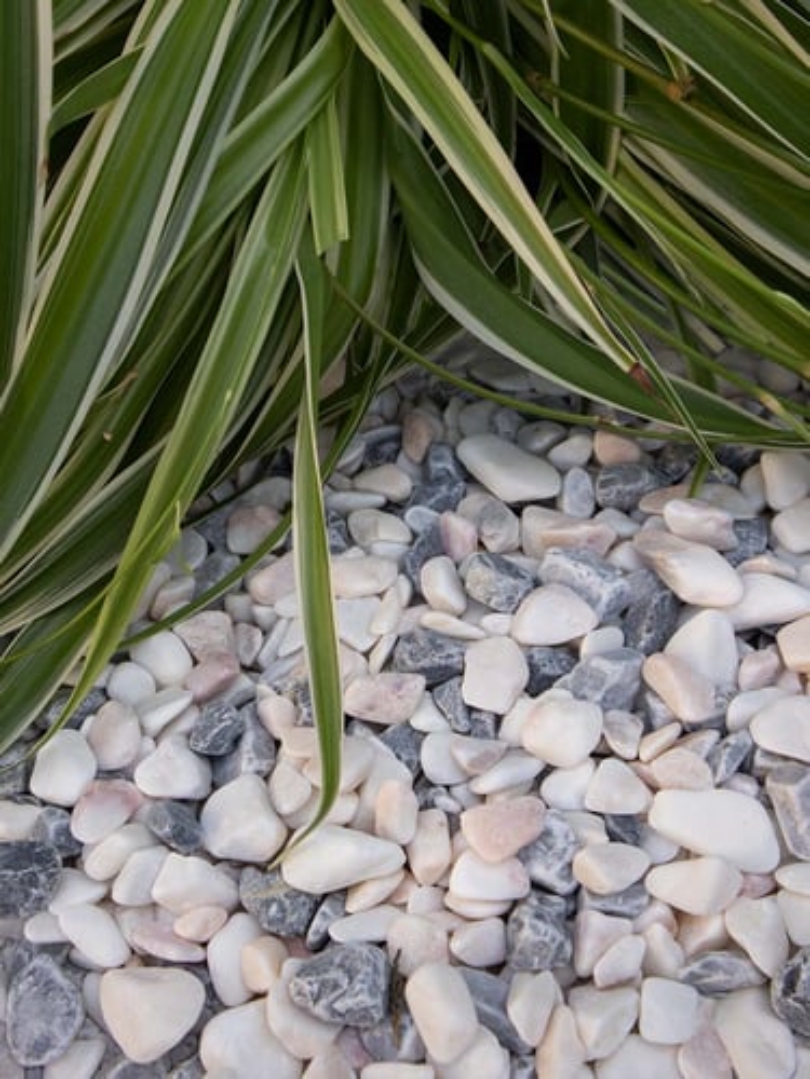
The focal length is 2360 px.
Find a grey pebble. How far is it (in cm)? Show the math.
Position in the image: (344, 985)
Edges: (290, 989), (389, 978)
Size in pixels = √((389 - 290)² + (989 - 978)²) = 100 px
Real size ≈ 3.0 cm
Distance from the camera = focal length × real size / size in pixels = 2360 × 3.0 / 100 = 70.8 cm
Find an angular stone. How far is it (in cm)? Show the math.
Position in the image: (718, 825)
Edges: (653, 801), (778, 849)
Size in pixels = √((778 - 653)² + (849 - 801)²) = 134 px
Real size ≈ 4.2 cm
Distance from the camera = focal length × real size / size in pixels = 2360 × 4.2 / 134 = 74.0 cm
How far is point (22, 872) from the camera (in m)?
0.74
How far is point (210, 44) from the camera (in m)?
0.78
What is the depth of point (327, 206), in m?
0.78
